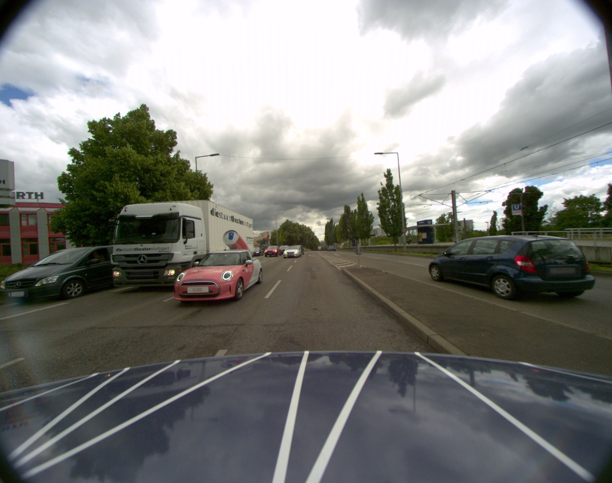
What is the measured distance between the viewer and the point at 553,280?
4122mm

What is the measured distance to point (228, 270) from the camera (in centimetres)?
635

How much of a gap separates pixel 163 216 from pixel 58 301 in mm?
4151

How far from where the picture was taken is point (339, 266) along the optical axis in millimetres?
14651

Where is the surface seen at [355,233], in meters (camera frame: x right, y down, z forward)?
(9.24, -1.95, 41.44)

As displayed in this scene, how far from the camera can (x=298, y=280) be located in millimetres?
9730

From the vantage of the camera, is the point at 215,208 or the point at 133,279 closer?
the point at 133,279

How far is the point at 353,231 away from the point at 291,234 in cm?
3624

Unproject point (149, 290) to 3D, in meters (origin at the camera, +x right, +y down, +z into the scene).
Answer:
(-6.35, 1.88, 8.64)

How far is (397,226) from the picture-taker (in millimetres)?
25515

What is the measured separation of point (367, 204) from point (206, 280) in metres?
35.2

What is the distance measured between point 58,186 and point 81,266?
12.2 m

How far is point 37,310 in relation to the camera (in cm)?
649

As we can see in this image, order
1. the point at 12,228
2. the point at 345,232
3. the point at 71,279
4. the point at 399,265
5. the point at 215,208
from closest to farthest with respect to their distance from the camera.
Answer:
the point at 71,279 < the point at 215,208 < the point at 399,265 < the point at 12,228 < the point at 345,232

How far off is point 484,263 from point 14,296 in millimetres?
13708

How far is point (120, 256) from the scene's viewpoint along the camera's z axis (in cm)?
747

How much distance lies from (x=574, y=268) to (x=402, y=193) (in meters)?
24.4

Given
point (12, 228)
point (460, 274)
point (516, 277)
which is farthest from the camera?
point (12, 228)

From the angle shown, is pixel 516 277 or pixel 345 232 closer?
pixel 516 277

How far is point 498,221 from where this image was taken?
58.9 metres

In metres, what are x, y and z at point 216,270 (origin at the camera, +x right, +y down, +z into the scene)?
(-2.67, 0.78, 6.33)

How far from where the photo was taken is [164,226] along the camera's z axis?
371 inches
